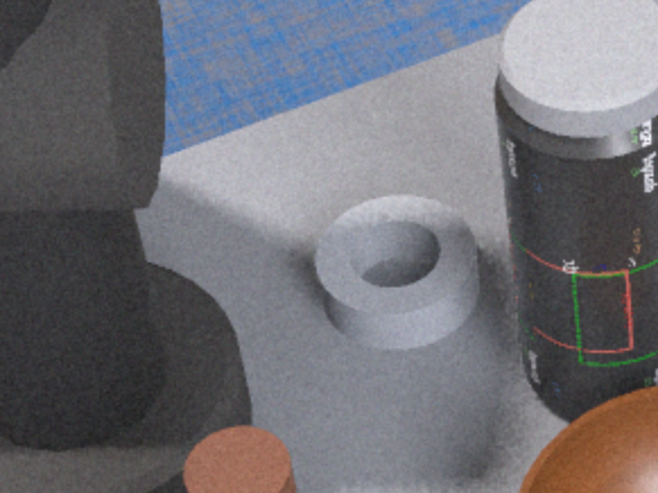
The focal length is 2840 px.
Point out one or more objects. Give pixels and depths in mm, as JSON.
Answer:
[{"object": "jar", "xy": [600, 195], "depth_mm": 873}]

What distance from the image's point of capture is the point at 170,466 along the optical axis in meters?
0.930

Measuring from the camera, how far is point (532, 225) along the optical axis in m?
0.896

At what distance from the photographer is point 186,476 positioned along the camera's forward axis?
2.614 feet

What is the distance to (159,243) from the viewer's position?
1045mm

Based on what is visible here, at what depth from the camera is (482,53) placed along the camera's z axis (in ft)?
3.584

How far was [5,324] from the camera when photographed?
0.893 m

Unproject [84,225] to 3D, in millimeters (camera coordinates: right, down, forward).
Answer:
(-74, -7, 873)

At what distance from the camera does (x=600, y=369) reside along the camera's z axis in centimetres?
93.4

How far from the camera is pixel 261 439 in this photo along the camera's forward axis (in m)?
0.802
